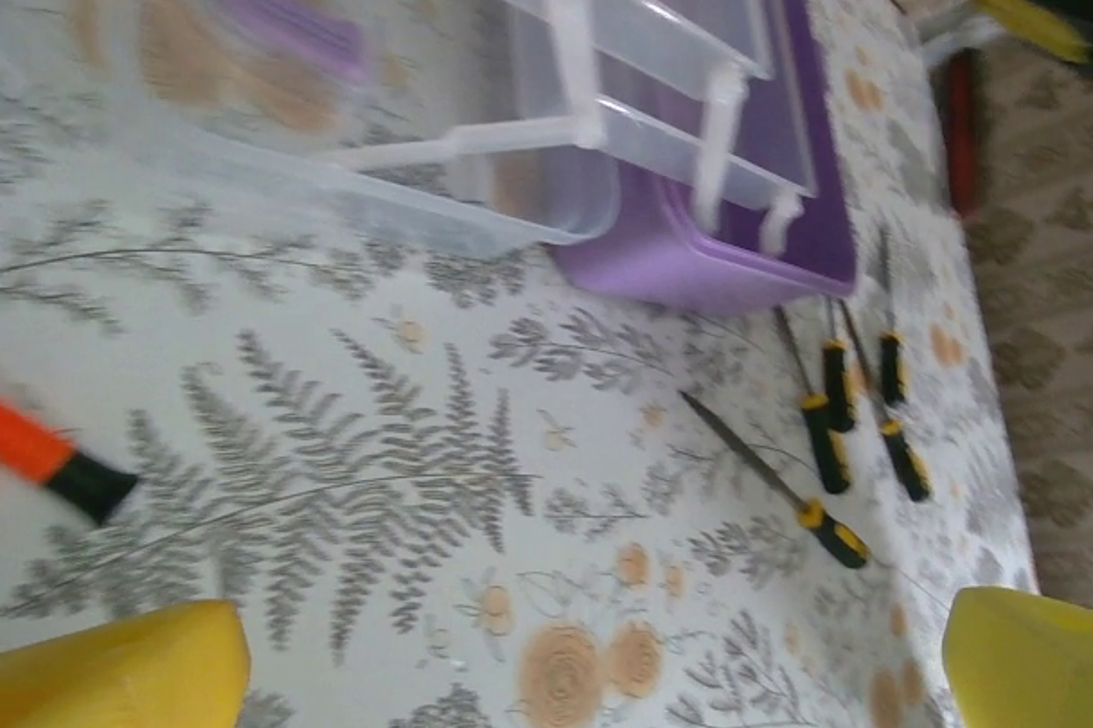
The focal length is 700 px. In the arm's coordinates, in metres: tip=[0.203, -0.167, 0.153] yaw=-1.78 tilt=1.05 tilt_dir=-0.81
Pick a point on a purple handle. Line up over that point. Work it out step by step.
Purple handle: pixel (297, 29)
Spot straight below the gripper: (234, 629)
Gap right in the image ≈ -0.014 m (as if seen from straight overhead; perspective puts the point's pixel right of the landing spot)
Gap up in the image ≈ 0.189 m
Image right, in the arm's axes = (cos(yaw), sin(yaw)) = (cos(-1.78), sin(-1.78)) = (-0.208, -0.978)
Image up, in the arm's axes = (-sin(yaw), cos(yaw)) = (0.978, -0.208)
Move = gap right * image right + gap up * image up = -0.014 * (-0.208, -0.978) + 0.189 * (0.978, -0.208) = (0.188, -0.026) m
Target = tip + move = (0.203, -0.167) + (0.188, -0.026) = (0.391, -0.193) m
Distance to move = sqrt(0.188^2 + (-0.026)^2) = 0.190 m
Lined up already (within 0.02 m)? 0.190 >= 0.02, so no
